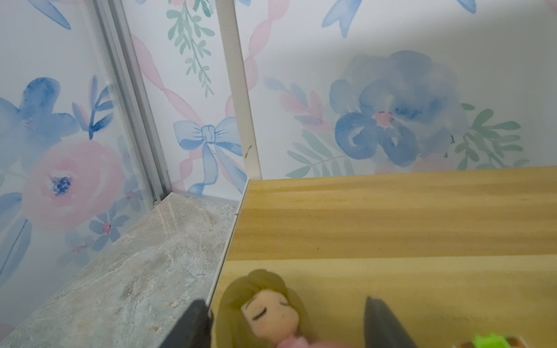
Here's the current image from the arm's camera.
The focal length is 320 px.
What is the distance between the camera and the shelf at (x=500, y=213)? Report lengths in m. Round it. 0.20 m
What is the distance between the camera and the pink-dress doll at (x=274, y=343)? Report lengths in m. Round it. 0.12 m
What is the distance between the camera and the point at (x=133, y=3)? Report lengths in m. Round it. 0.45 m
What is the distance between the camera and the point at (x=438, y=202)? Report lengths in m. Round it. 0.21 m
What is the distance between the camera and the point at (x=285, y=6)? Report lengths in m. Round it. 0.37 m
What is the distance between the camera and the point at (x=253, y=31)? Report lengths in m. Round it. 0.40 m
